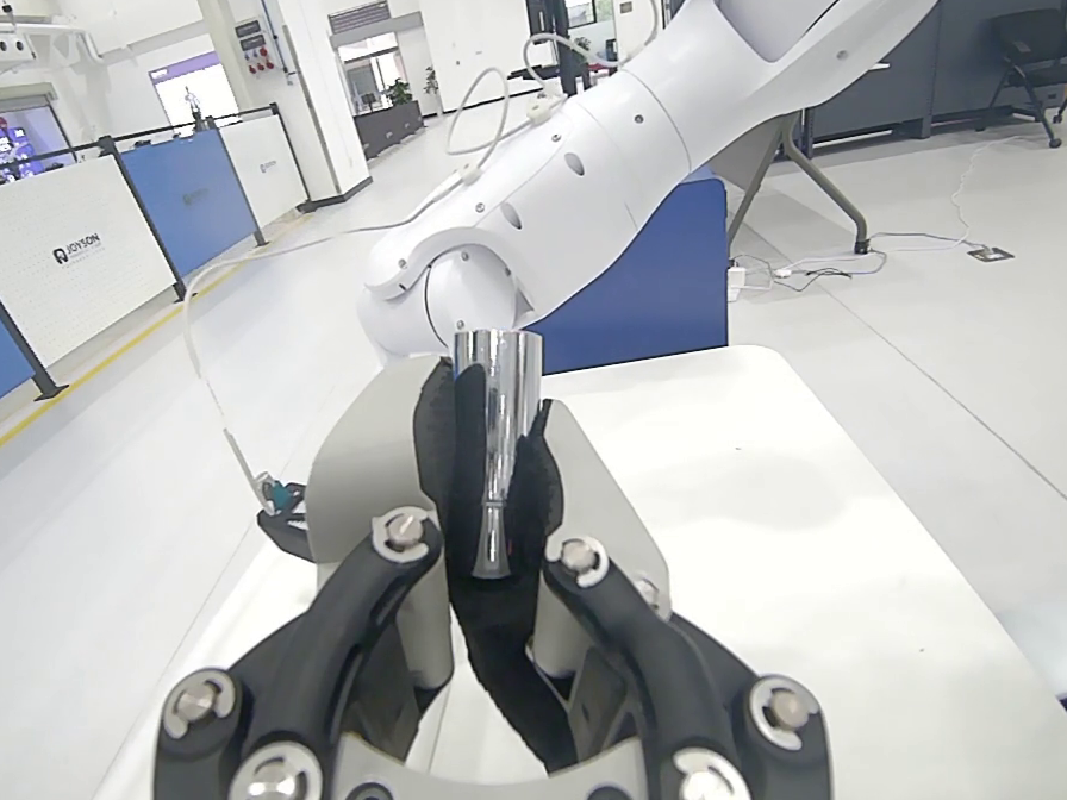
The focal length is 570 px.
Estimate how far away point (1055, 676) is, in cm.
55.2
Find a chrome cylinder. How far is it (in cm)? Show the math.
Location: (507, 356)
Endpoints: (497, 330), (497, 576)
Size in the image = 576 − 330 = 246 px
Actual size ≈ 5.2 cm
Distance = focal length × actual size / size in the image = 570 × 5.2 / 246 = 12.0 cm
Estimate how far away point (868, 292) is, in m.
2.15
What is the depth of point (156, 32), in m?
5.38
